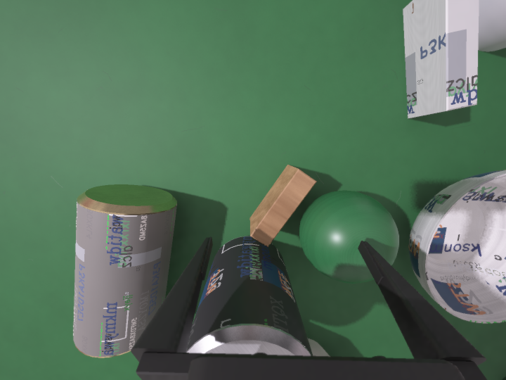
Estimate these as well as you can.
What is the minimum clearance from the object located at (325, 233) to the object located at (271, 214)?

1.2 cm

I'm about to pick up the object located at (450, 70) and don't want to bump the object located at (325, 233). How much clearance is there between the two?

8.0 cm

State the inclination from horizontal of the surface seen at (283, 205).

0°

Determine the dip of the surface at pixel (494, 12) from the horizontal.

85°

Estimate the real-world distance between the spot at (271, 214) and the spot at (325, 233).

4.0 cm

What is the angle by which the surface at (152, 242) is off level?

53°

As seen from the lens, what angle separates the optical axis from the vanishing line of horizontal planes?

79°

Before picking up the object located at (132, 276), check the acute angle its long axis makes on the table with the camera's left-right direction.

79°

